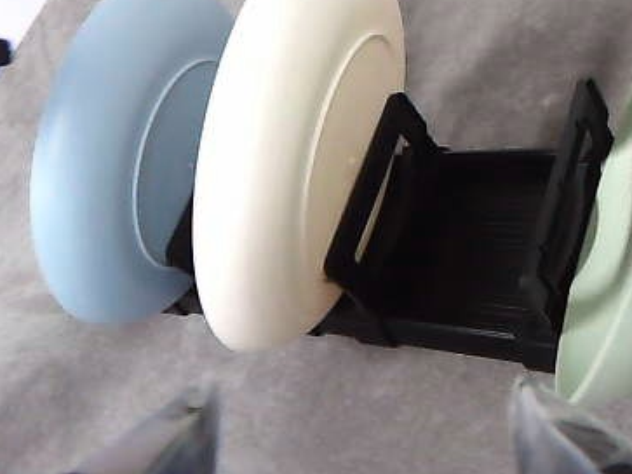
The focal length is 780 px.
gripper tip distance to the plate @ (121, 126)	27 cm
